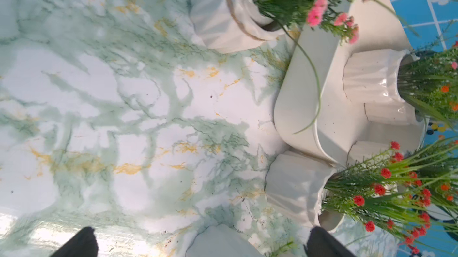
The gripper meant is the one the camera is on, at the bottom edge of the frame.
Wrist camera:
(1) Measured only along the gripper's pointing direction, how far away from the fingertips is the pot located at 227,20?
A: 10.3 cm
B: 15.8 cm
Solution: B
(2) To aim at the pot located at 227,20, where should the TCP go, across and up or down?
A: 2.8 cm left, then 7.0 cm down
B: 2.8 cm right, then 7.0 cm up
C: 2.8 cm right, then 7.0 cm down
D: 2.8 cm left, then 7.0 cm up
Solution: B
